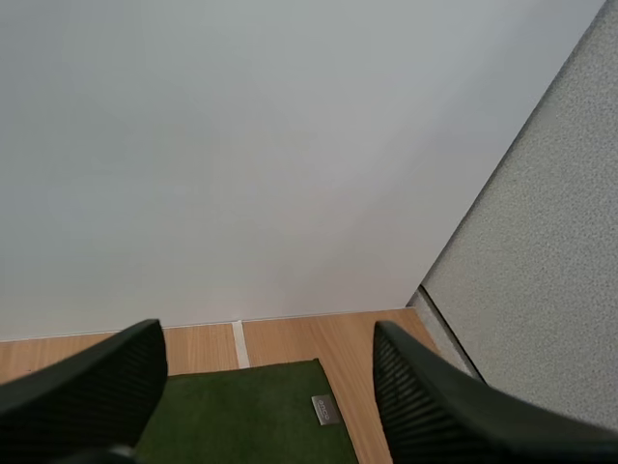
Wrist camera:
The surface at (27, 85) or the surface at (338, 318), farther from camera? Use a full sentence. Out of the surface at (27, 85) and the surface at (338, 318), the one further from the camera is the surface at (338, 318).
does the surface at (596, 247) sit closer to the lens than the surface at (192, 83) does no
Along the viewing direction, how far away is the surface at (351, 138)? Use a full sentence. In this image, the depth of the surface at (351, 138) is roughly 32.5 centimeters.
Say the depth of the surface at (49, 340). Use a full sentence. The range from the camera to the surface at (49, 340) is 38.7 centimeters.
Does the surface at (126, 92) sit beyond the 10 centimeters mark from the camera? yes
